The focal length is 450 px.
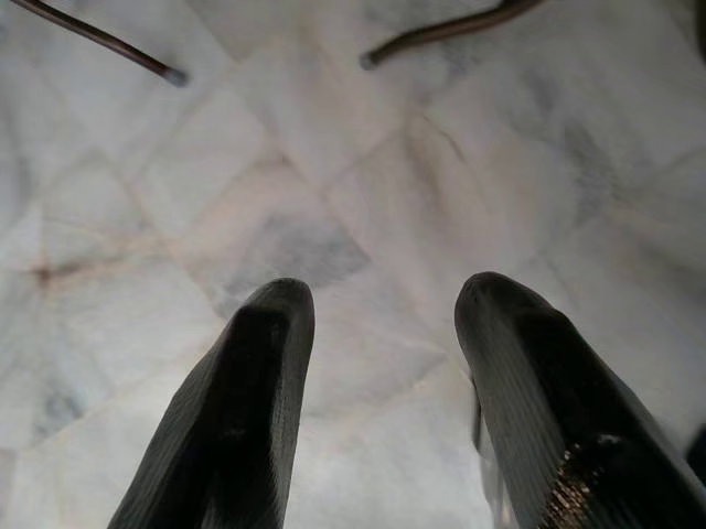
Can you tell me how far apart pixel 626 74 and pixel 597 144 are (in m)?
0.163

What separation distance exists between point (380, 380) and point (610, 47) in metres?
0.712

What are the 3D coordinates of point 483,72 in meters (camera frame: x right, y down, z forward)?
(0.213, -0.326, 0.754)

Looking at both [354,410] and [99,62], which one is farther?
[99,62]

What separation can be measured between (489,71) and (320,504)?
749 millimetres

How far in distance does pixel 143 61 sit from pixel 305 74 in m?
0.273

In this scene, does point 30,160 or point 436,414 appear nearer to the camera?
point 436,414

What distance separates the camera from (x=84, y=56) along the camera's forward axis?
2.769 feet

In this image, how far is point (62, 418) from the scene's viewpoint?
0.797 metres

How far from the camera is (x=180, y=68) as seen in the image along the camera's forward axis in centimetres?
81.0

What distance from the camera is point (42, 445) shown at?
802 millimetres

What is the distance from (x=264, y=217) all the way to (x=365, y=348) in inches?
10.86

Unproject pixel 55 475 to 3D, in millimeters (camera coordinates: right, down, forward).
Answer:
(-536, 374, 792)

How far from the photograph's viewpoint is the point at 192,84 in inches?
31.67

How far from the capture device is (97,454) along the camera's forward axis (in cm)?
77.9

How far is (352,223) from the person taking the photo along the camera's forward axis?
2.337 feet

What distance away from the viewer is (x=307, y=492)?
0.681 meters

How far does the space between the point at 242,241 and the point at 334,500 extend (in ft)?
1.420

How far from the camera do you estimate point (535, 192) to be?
2.278ft

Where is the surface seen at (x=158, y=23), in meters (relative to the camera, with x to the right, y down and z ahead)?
(-0.369, -0.448, 0.824)
